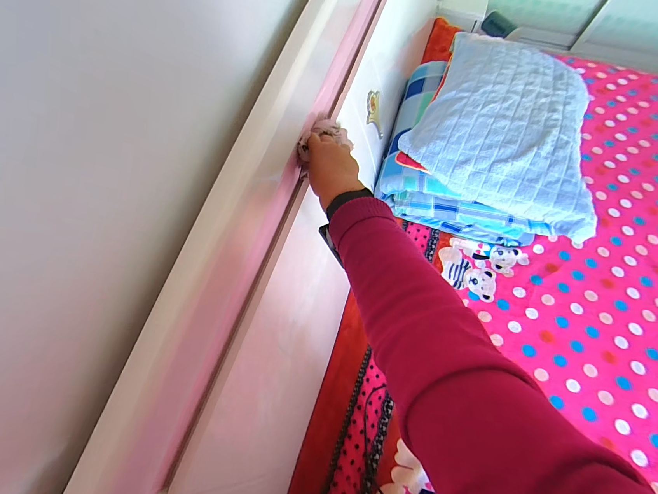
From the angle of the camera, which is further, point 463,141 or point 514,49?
point 514,49

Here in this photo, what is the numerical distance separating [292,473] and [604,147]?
4.273ft

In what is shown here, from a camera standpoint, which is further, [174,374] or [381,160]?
[381,160]

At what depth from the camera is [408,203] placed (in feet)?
2.509

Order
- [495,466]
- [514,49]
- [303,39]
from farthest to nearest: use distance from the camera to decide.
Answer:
[514,49], [303,39], [495,466]

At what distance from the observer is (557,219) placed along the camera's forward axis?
57.6 cm

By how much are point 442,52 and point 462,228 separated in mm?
767

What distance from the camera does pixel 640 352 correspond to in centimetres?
70.5

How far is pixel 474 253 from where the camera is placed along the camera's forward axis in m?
0.818

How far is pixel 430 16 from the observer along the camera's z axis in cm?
118.8

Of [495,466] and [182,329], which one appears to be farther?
[182,329]

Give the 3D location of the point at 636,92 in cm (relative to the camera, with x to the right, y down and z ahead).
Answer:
(109.0, -54.6, 102.7)

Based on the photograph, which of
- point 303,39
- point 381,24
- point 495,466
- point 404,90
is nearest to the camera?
point 495,466

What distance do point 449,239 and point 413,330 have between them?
2.235ft

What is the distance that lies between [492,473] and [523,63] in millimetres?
841

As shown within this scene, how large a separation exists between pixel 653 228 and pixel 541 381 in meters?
0.564

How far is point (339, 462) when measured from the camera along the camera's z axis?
0.621 m

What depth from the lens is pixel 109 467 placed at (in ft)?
0.800

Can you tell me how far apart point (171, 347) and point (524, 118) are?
743 millimetres

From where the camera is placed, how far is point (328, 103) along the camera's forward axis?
0.582 m

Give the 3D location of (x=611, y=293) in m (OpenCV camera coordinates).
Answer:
(0.741, 0.122, 0.760)

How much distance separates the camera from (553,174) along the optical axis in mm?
564

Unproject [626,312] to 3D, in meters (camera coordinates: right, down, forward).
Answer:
(0.763, 0.167, 0.743)
